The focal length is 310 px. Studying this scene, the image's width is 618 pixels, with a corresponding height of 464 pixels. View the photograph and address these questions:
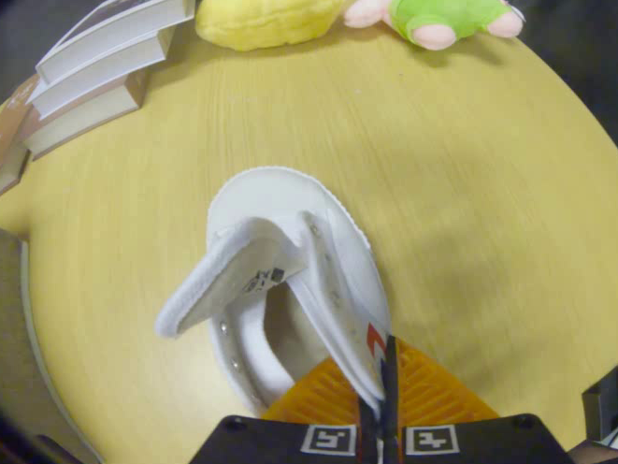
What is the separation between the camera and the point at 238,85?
0.868 feet

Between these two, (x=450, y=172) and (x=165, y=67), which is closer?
(x=450, y=172)

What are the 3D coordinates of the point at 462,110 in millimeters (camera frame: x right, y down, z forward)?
(136, -132, 238)

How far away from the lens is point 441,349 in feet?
0.557

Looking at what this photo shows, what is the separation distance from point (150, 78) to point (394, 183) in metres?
0.317

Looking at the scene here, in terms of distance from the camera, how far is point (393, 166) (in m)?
0.221

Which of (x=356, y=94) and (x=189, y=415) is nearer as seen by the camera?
(x=189, y=415)

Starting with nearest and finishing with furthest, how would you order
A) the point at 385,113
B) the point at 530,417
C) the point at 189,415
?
1. the point at 530,417
2. the point at 189,415
3. the point at 385,113

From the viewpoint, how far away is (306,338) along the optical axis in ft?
0.558

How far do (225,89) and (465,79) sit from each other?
0.247 m

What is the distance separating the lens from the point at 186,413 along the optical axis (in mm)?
164

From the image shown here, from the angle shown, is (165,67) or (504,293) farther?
(165,67)

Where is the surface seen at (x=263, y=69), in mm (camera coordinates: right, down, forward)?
(-57, -187, 271)

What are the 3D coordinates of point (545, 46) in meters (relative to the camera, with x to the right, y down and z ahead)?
(0.660, -0.664, 0.544)

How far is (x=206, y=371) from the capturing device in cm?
17.4

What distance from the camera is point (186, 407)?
0.545 ft

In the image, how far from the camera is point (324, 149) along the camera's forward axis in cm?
23.0

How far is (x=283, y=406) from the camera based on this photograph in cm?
9.0

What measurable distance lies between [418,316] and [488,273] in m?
0.063

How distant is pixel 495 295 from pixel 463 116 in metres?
0.185

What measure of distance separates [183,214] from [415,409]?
20.2 centimetres

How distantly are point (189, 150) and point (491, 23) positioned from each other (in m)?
0.336

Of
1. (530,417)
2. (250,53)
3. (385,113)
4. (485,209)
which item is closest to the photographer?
(530,417)
